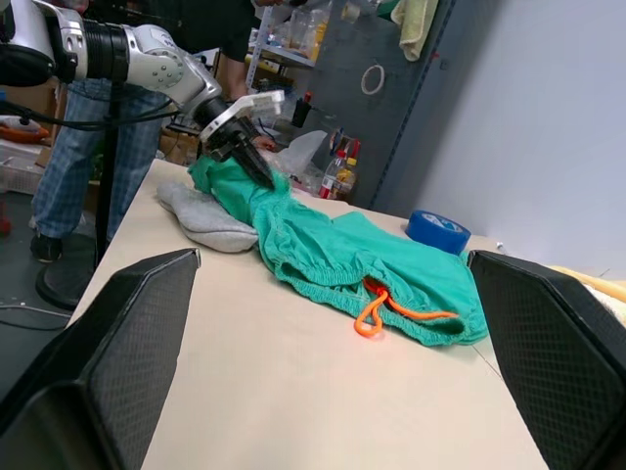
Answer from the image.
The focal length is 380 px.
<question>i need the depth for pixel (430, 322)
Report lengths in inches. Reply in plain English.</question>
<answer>Roughly 16.0 inches from the viewpoint.</answer>
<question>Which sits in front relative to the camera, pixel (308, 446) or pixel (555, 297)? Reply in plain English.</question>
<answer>Closer: pixel (555, 297)</answer>
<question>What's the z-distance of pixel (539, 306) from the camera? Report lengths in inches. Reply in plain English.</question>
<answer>Maybe 2.9 inches.</answer>
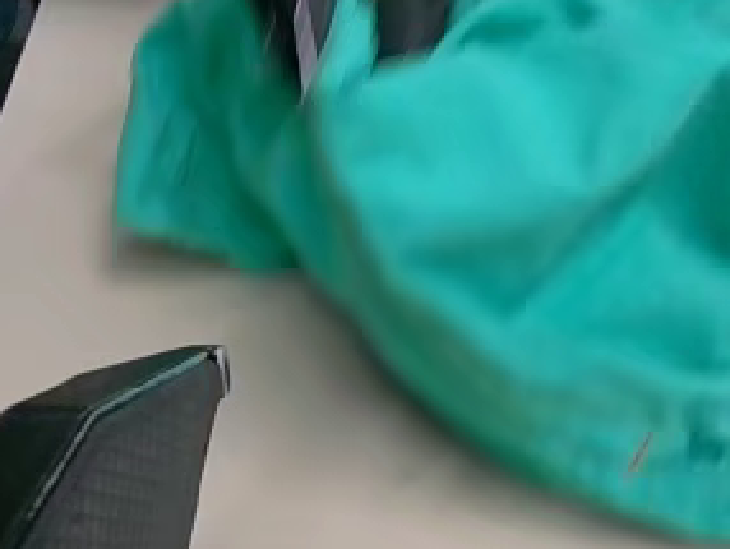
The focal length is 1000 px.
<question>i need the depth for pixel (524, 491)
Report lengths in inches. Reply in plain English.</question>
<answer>Roughly 8.9 inches from the viewpoint.</answer>
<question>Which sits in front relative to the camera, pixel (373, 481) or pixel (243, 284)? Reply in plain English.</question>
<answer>Closer: pixel (373, 481)</answer>
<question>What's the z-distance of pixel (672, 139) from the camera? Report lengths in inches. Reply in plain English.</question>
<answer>Maybe 9.8 inches.</answer>
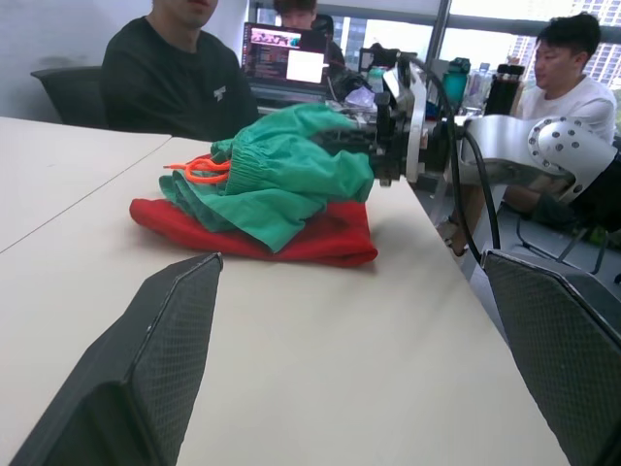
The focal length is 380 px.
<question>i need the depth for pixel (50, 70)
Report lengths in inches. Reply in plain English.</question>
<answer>Roughly 34.3 inches from the viewpoint.</answer>
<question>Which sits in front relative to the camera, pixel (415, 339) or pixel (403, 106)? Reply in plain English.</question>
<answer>Closer: pixel (415, 339)</answer>
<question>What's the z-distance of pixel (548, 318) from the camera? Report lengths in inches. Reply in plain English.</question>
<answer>Maybe 3.0 inches.</answer>
